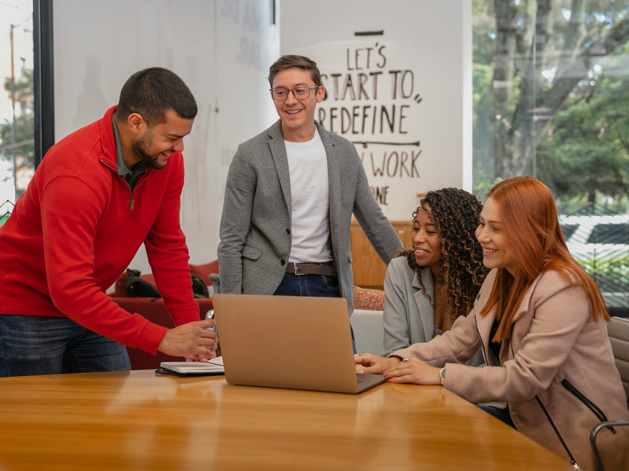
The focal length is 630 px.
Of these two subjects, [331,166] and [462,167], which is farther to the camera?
[462,167]

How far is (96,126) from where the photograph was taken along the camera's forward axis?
1744mm

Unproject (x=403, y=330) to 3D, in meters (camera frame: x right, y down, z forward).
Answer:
(0.31, 0.33, 2.16)

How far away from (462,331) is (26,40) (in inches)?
134

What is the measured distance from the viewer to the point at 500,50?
21.8ft

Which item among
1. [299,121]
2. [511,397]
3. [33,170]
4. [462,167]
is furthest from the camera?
[462,167]

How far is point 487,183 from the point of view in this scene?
670 centimetres

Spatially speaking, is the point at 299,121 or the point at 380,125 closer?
the point at 299,121

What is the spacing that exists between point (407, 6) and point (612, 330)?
4772 mm

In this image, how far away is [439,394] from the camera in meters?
1.46

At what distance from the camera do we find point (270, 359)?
1.47 metres

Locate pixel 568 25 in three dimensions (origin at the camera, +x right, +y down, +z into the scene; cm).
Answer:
(266, -221, 655)

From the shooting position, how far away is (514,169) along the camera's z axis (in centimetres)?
669

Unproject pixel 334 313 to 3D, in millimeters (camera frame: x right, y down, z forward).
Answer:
(44, 171, 1365)

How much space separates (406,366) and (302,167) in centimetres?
103

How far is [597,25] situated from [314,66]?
17.6 ft

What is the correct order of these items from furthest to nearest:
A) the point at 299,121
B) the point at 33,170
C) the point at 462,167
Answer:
1. the point at 462,167
2. the point at 33,170
3. the point at 299,121

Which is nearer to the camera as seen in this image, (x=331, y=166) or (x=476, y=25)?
(x=331, y=166)

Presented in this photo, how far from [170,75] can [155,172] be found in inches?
12.1

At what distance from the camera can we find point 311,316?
4.56 ft

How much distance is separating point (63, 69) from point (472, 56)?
14.1 feet

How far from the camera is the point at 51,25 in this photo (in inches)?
157

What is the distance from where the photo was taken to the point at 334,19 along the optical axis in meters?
6.09
